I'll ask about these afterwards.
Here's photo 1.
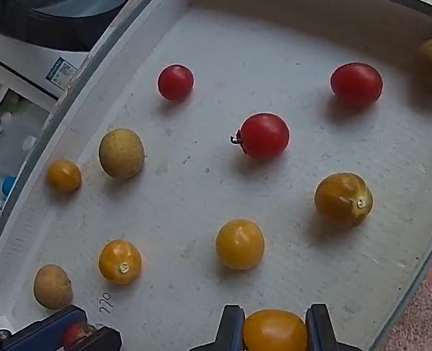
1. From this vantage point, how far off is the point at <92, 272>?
approx. 7.9 in
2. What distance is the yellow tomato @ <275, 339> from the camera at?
approx. 4.1 in
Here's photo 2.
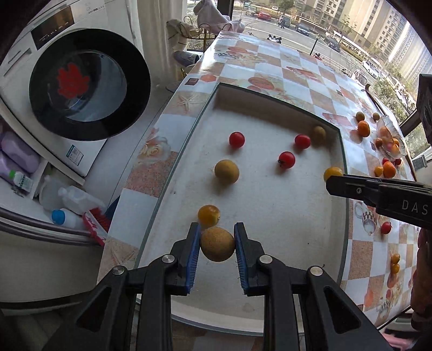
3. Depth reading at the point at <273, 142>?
approx. 8.6 in
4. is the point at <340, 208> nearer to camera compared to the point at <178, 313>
no
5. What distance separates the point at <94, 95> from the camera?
approx. 21.9 in
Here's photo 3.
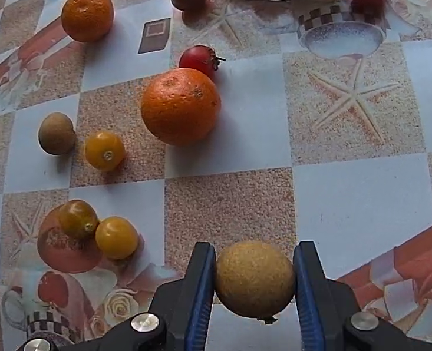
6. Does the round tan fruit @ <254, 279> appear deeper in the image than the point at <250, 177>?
no
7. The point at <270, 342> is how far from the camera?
approx. 6.0 in
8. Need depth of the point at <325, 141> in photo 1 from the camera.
approx. 6.6 in
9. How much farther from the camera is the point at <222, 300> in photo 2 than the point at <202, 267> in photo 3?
1.7 in
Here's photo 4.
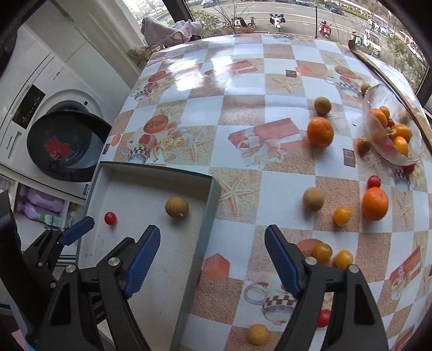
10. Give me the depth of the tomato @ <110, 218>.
approx. 8.4 in
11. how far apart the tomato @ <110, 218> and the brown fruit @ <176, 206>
approx. 4.8 in
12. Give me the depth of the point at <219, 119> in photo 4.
approx. 9.0 in
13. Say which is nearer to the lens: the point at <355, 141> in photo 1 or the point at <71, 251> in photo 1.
the point at <355, 141> in photo 1
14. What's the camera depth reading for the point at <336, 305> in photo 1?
approx. 5.6 in
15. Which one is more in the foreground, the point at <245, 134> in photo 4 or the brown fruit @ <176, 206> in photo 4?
the brown fruit @ <176, 206> in photo 4
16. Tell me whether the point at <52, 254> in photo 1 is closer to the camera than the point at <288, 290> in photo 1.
no
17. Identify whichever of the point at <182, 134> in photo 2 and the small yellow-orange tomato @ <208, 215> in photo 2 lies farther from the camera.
the point at <182, 134> in photo 2
